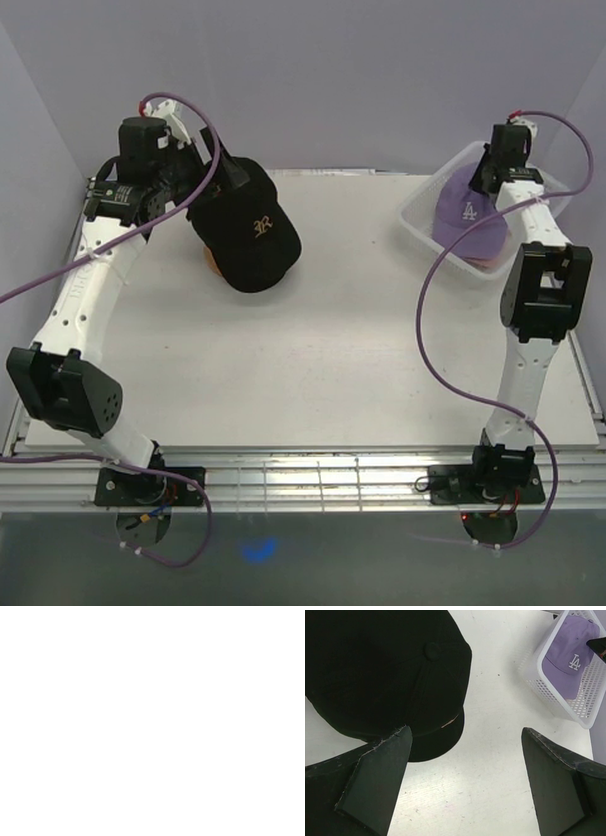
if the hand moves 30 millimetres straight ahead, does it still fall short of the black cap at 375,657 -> yes
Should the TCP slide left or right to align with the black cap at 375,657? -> Left for the black cap at 375,657.
